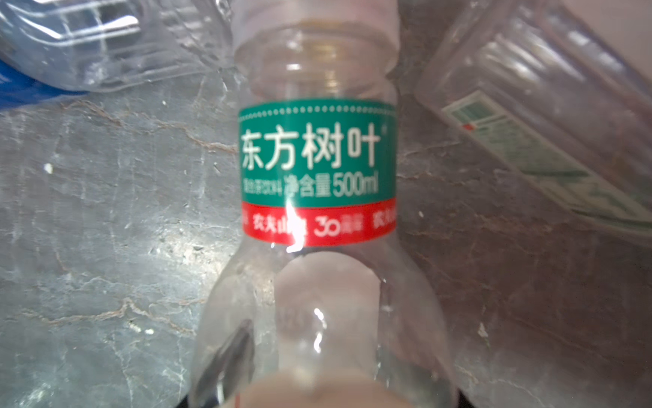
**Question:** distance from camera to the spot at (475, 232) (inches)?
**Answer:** 4.9 inches

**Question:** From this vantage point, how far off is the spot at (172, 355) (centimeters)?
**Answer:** 13.6 centimeters

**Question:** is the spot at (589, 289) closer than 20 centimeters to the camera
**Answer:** yep

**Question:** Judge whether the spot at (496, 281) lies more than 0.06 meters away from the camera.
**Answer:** yep

